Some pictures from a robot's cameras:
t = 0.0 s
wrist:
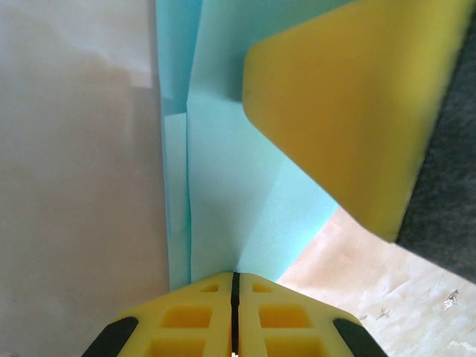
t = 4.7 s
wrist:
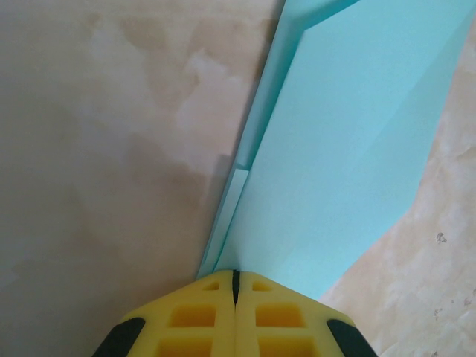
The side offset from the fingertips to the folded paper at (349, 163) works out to 1.6 in to the right.
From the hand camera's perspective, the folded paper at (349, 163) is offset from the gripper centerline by 1.2 in up.
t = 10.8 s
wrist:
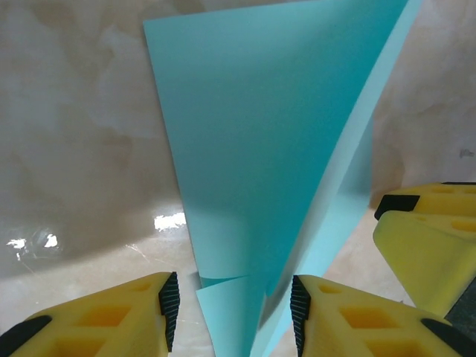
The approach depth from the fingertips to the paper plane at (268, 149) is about 1.6 in.
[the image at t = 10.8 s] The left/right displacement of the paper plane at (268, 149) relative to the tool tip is 0.5 in to the right.
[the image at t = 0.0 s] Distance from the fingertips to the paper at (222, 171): 1.6 in.
